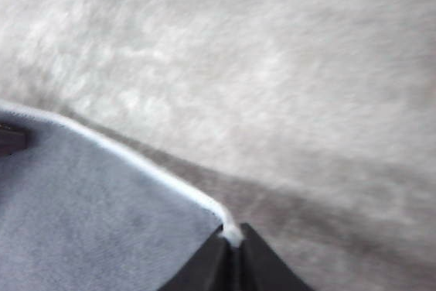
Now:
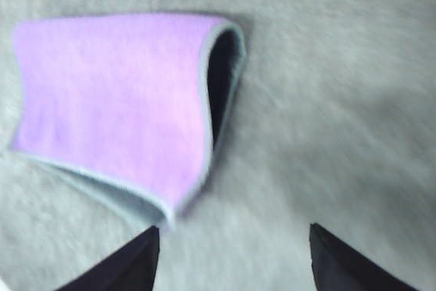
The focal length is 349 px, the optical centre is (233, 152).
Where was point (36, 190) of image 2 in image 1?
out of view
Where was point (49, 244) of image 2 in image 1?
out of view
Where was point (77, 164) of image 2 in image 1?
out of view
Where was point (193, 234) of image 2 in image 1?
out of view
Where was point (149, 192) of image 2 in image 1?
out of view
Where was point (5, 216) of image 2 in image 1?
out of view
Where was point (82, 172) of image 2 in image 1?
out of view
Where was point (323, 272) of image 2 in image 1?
on the gripper
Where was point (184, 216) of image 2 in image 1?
out of view
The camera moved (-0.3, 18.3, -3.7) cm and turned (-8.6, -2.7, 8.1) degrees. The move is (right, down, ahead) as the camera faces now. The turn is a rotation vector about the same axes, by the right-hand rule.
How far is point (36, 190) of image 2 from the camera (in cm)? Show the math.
In image 1: out of view, so can't triangulate
Estimated depth ~ 31.4 cm
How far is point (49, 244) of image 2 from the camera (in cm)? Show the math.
In image 1: out of view, so can't triangulate
Estimated depth ~ 29.6 cm
